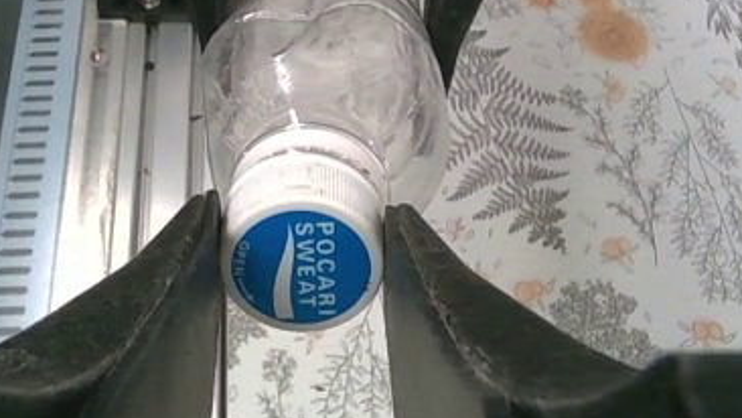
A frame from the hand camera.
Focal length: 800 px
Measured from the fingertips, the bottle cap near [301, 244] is 0.012 m away.
